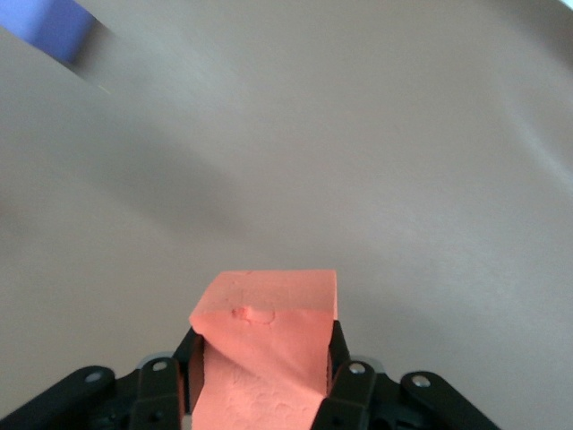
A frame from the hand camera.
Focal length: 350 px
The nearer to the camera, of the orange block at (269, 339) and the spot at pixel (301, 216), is the orange block at (269, 339).
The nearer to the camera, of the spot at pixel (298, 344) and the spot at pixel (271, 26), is the spot at pixel (298, 344).
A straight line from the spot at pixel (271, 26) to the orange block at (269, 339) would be 0.337 metres long.
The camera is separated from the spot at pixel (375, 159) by 0.380 metres.
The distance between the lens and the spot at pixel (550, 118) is 0.368 metres.
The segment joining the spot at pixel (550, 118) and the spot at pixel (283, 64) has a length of 0.292 metres.
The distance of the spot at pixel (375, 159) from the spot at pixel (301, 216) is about 0.103 metres.
